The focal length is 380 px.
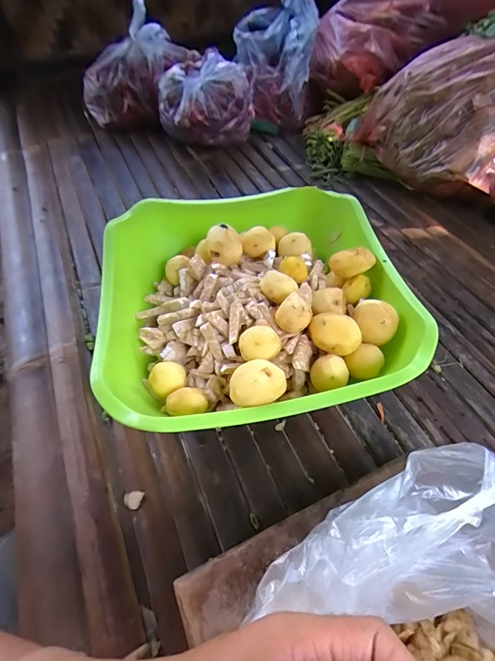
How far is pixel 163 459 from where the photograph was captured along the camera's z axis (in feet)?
1.132

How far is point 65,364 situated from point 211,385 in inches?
6.82

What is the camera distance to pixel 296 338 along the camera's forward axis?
32.6 centimetres

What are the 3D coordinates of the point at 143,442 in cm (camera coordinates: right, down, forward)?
(-9.9, 10.6, 35.8)

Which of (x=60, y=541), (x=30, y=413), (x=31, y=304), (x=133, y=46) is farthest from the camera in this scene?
(x=133, y=46)

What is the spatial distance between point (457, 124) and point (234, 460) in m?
0.493

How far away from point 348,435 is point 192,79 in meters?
0.604

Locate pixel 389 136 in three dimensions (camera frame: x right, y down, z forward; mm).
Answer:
(204, -279, 544)

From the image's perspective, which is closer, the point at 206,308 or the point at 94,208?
the point at 206,308

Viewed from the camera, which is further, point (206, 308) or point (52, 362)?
point (52, 362)

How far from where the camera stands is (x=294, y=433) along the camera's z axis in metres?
0.359

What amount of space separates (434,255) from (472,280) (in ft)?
0.199

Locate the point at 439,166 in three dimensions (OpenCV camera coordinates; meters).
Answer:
(0.255, -0.218, 0.502)

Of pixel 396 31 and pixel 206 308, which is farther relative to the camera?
pixel 396 31

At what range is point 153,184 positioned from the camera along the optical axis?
2.079 ft

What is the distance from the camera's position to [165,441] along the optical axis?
1.161 feet

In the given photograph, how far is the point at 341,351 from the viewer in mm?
319

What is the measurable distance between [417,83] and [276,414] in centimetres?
49.0

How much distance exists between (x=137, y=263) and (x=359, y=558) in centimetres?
34.1

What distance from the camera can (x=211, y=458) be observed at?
13.65 inches

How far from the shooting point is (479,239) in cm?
51.9

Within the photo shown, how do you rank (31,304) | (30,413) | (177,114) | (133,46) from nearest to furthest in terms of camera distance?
(30,413), (31,304), (177,114), (133,46)

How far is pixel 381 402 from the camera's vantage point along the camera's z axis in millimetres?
377
